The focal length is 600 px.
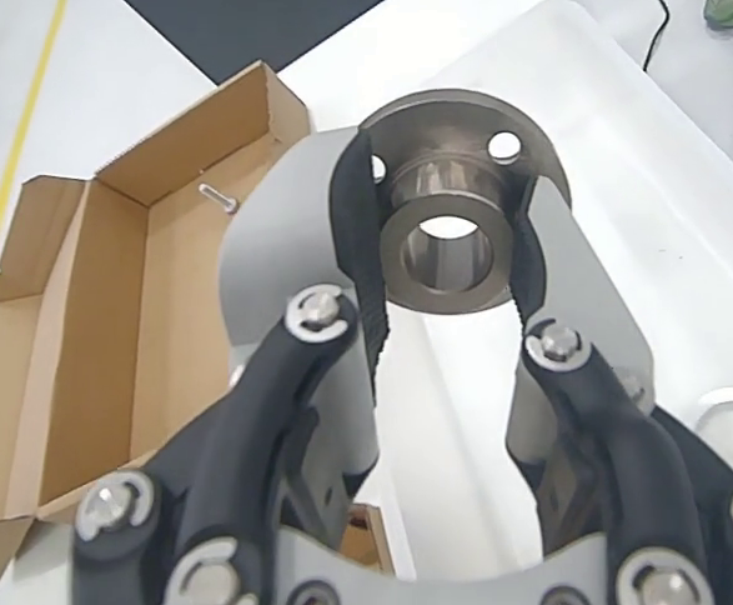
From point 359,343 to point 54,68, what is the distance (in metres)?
3.709

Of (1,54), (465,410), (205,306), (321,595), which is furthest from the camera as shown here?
(1,54)

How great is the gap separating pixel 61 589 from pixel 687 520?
527mm

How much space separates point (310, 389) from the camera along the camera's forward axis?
0.289 feet

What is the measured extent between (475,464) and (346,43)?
1.413 feet

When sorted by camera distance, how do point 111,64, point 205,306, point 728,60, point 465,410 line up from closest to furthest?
point 465,410 → point 205,306 → point 728,60 → point 111,64

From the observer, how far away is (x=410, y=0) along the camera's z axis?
0.554 meters

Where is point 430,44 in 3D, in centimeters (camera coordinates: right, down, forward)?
(5.6, -23.2, 51.2)

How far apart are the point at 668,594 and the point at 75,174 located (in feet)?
8.881

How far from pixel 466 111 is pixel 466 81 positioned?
0.244 metres

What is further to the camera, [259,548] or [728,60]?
[728,60]

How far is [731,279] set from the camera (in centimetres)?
29.9

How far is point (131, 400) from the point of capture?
0.525 metres

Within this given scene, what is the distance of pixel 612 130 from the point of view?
370 millimetres

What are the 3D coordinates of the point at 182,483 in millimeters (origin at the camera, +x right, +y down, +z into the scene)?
(-24, 23, 86)

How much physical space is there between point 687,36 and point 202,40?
1065 millimetres

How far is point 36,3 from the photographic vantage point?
393.3cm

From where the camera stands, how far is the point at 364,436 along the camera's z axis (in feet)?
0.341

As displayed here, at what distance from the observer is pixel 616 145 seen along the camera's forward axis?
365 mm

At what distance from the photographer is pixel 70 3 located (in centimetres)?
356.3

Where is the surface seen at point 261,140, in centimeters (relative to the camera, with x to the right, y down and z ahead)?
(-10.3, -15.6, 58.0)

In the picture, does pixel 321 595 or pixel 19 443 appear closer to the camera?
pixel 321 595

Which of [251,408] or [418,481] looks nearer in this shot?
[251,408]
